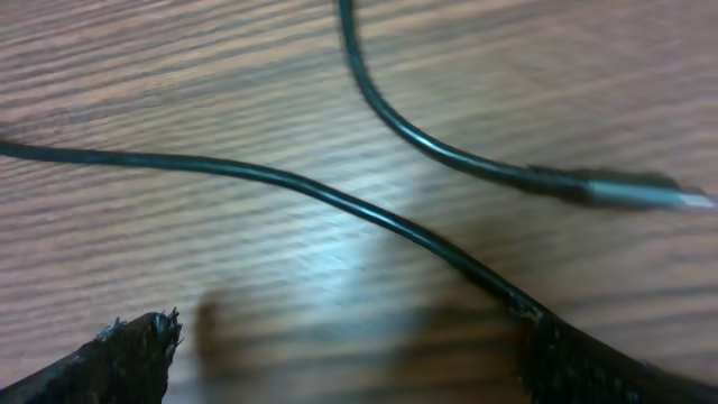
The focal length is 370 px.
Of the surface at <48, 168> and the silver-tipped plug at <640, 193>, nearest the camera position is the silver-tipped plug at <640, 193>.
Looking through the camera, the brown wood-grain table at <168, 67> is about 12 cm away.
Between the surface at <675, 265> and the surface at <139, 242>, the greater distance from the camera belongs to the surface at <139, 242>.
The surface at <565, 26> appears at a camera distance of 11 cm.
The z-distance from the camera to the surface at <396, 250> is 11 cm.
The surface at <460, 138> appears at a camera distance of 11 cm.
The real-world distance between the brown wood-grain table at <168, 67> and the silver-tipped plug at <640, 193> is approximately 15 cm.
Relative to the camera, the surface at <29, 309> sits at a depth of 12 cm.
